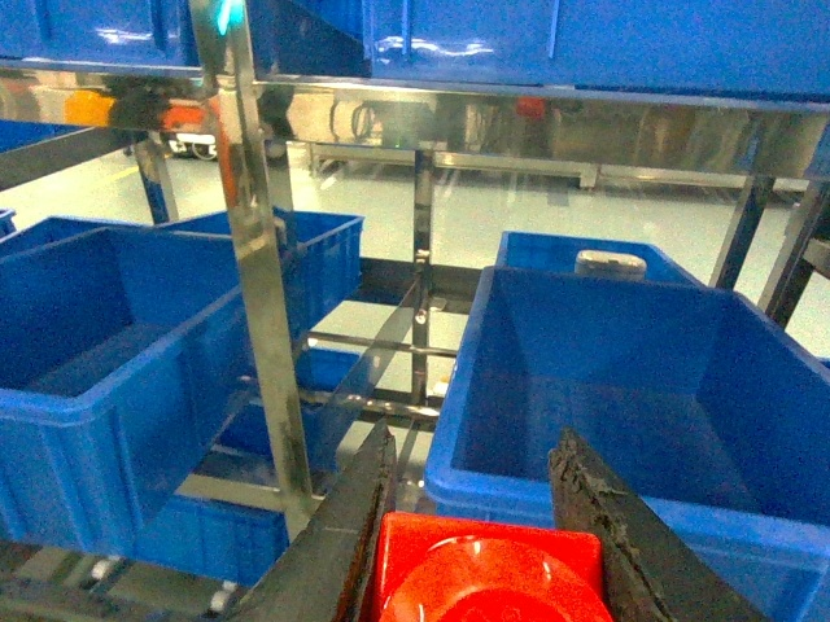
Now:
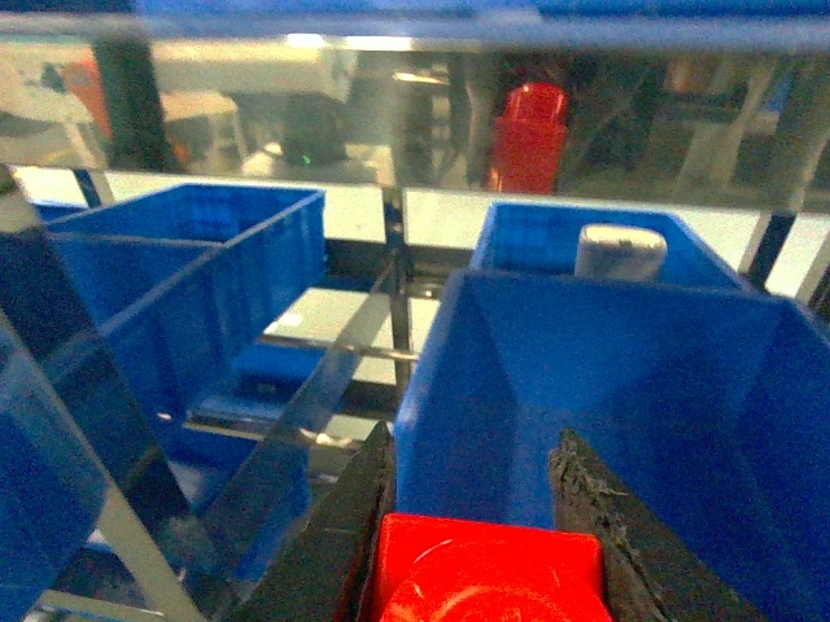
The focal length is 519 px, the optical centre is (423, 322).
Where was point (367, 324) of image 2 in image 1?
[398, 326]
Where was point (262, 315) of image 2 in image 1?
[317, 312]
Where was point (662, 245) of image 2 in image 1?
[642, 264]
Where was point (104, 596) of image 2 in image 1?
[235, 478]
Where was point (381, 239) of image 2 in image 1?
[409, 259]
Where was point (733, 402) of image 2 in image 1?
[697, 374]
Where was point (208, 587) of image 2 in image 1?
[316, 473]
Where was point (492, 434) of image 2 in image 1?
[512, 395]
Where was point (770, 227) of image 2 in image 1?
[730, 255]
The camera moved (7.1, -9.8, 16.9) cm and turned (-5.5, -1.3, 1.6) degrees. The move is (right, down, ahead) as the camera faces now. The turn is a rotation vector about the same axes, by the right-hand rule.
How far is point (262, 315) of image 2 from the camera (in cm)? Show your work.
Same point in image 1: (317, 312)
Lens distortion: small
Without the rotation = (317, 312) rotated by (5.5, 1.3, -1.6) degrees = (328, 265)
Parallax in x = 328 - 262 = 66 px
Pixels from centre = 328 - 423 = -95 px
Depth = (focal length * move right - pixels from centre * move ahead) / parallax = (519 * 7.1 - (-95) * 16.9) / 66 = (3684.9 - (-1605.5)) / 66 = 5290.4 / 66 = 80.2 cm
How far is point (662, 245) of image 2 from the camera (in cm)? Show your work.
Same point in image 1: (642, 264)
Lens distortion: small
Without the rotation = (642, 264) rotated by (5.5, 1.3, -1.6) degrees = (657, 206)
Parallax in y = 206 - 245 = -39 px
Pixels from centre = 206 - 322 = -116 px
Depth = (focal length * move down - pixels from centre * move ahead) / parallax = (519 * (-9.8) - (-116) * 16.9) / (-39) = (-5086.2 - (-1960.4)) / (-39) = -3125.8 / (-39) = 80.1 cm
